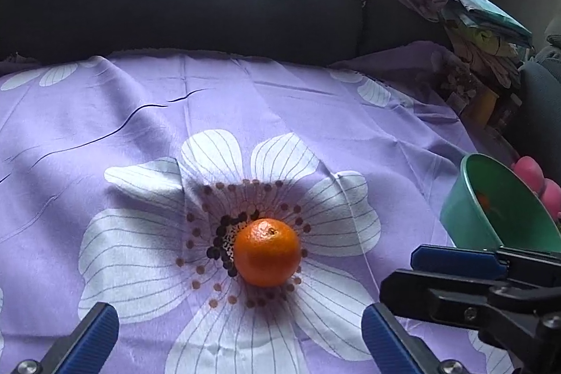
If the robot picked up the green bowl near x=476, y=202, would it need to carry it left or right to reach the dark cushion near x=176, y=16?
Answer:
left
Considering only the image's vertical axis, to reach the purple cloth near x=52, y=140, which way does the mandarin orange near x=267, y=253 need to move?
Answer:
up
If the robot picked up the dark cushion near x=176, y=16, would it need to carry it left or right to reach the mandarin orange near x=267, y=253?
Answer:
right
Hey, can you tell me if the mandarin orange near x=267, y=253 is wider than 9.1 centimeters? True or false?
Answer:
false
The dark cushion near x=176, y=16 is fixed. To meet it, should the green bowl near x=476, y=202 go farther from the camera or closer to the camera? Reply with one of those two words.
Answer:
farther
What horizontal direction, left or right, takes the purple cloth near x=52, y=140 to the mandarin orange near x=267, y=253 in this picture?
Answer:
right
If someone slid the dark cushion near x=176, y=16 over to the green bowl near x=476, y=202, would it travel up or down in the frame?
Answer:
down
